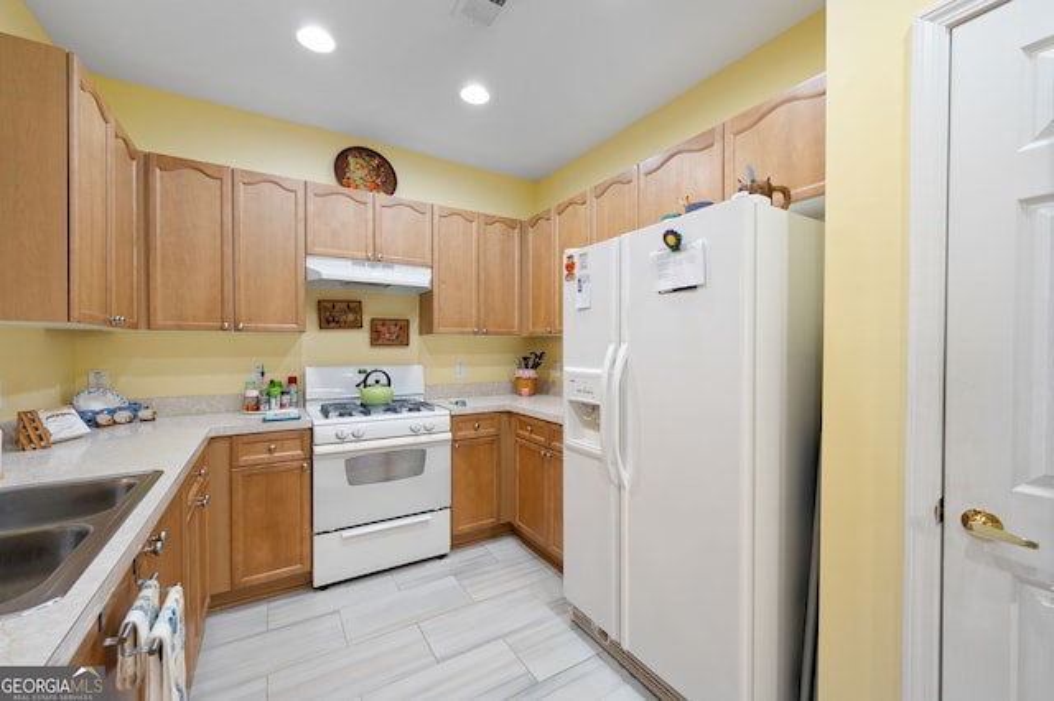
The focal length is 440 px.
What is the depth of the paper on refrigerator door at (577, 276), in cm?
199.8
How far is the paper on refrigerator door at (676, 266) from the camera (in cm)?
152.1
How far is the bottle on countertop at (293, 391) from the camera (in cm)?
278.1
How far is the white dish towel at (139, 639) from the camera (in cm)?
88.3
